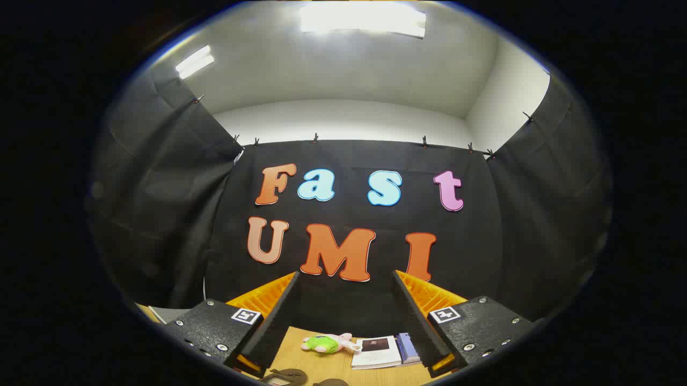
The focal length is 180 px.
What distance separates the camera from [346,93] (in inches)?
88.47

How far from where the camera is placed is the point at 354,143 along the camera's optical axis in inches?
46.68

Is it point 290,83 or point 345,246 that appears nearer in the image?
point 345,246

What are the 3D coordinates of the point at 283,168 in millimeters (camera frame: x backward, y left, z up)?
(-1183, 462, 258)

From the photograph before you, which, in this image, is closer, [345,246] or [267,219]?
[345,246]

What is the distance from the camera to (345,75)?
6.225 feet

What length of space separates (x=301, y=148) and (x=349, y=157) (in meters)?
0.408

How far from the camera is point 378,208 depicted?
36.63 inches

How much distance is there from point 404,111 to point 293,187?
86.92 inches

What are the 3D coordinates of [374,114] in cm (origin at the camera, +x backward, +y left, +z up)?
(-219.1, -37.4, 137.4)

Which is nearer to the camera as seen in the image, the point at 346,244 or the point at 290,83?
the point at 346,244

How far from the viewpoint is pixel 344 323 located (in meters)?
0.679

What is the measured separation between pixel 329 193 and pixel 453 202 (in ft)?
2.388

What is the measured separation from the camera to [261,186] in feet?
3.752

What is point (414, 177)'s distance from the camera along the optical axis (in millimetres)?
987

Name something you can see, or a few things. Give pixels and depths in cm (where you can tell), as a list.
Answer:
- small plush toy [328,343]
- pale ceiling [349,75]: 189.3 cm
- white booklet [378,351]
- bluish book [409,347]

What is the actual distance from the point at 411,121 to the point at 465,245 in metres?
2.083

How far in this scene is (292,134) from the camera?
6.838 ft
